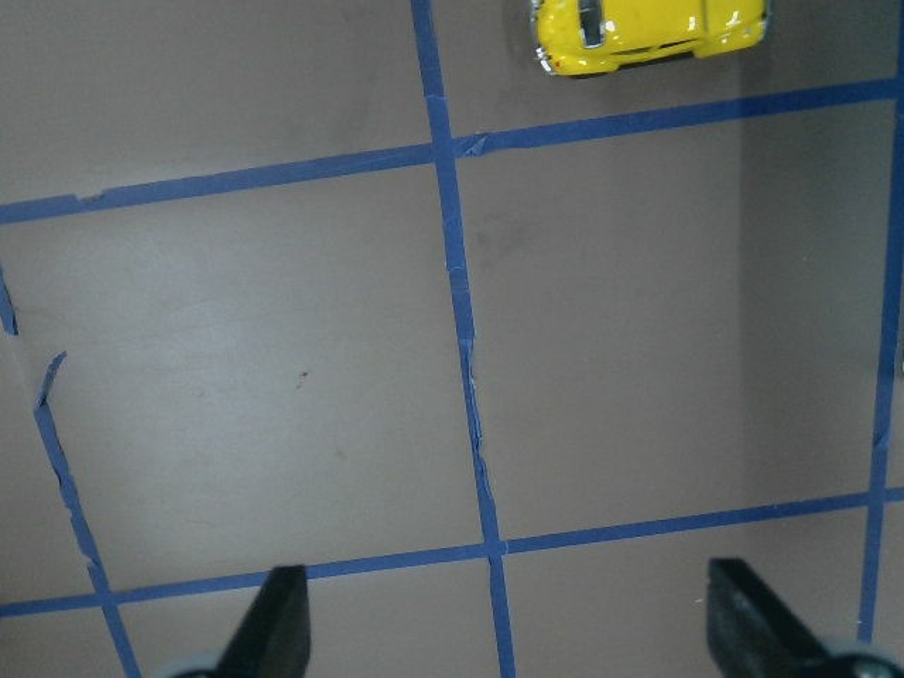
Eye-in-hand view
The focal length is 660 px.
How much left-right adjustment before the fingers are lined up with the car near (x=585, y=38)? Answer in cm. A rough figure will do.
right 5 cm
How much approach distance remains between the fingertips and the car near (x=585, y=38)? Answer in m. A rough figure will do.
0.15 m
